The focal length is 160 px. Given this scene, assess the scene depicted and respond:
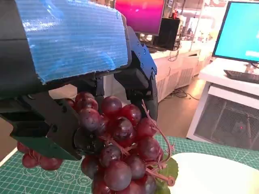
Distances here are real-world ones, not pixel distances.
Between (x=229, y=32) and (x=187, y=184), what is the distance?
1148 millimetres

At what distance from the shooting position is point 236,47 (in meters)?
1.097

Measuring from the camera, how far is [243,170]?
30.2 cm

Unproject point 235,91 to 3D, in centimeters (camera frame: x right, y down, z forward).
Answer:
(74.7, -4.8, 110.0)

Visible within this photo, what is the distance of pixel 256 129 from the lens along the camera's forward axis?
4.341ft

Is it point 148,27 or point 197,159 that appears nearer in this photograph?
point 197,159

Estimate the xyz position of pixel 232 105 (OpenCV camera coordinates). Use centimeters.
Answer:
(85.9, 6.4, 131.0)

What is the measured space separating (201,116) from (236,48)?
2.118 ft

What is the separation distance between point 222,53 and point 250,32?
0.641 ft

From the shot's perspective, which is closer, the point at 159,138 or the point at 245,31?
the point at 159,138

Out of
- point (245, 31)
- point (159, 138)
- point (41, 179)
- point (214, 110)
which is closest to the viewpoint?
point (41, 179)

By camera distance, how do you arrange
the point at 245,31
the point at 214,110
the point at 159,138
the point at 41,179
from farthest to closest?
the point at 214,110
the point at 245,31
the point at 159,138
the point at 41,179

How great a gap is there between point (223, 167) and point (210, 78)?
0.954 metres

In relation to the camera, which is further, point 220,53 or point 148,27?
point 148,27

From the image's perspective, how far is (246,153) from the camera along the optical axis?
432mm

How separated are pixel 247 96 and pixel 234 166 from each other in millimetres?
943

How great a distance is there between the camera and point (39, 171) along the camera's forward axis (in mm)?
295

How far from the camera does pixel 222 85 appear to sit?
3.620 ft

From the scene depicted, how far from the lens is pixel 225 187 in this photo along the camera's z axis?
313mm

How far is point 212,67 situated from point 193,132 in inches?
25.73

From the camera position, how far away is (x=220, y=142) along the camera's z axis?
1.494m

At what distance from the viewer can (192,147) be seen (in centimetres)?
42.7

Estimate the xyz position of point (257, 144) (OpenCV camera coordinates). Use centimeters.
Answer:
(112.0, 40.9, 136.9)
